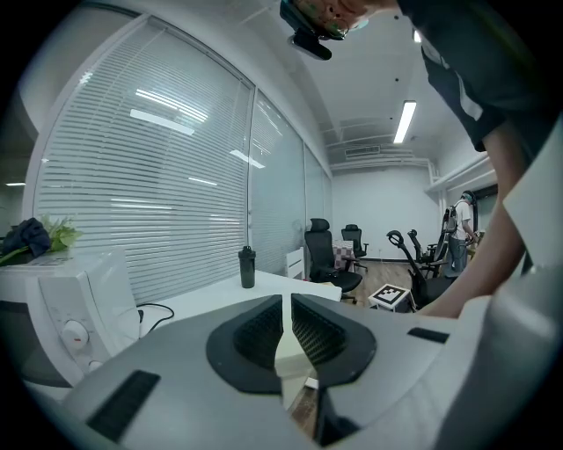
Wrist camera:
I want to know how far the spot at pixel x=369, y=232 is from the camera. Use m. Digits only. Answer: 3.19
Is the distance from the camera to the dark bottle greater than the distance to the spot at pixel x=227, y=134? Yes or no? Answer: no
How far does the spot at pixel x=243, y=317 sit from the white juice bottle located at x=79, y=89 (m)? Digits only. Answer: no white juice bottle in view
